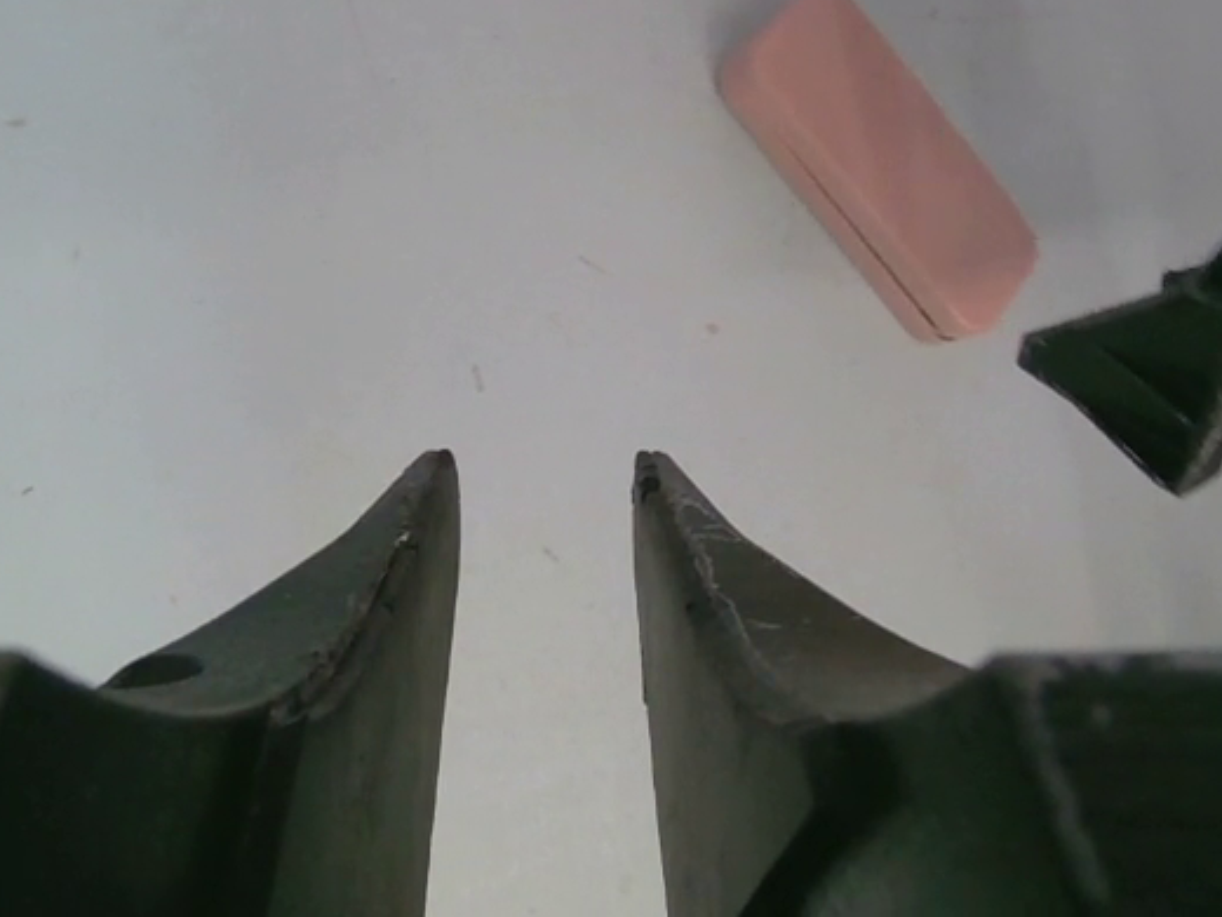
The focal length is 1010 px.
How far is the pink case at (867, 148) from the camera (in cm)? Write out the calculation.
Physical size ~ 16.3 cm
Edge pixels: (768, 24), (1000, 314)
Apparent size = sqrt((1000 - 768)**2 + (314 - 24)**2) = 371 px
Distance = focal length * physical size / apparent size = 1010 * 16.3 / 371 = 44.4 cm
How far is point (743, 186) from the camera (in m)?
0.437
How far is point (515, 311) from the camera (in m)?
0.386
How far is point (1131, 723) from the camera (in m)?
0.032
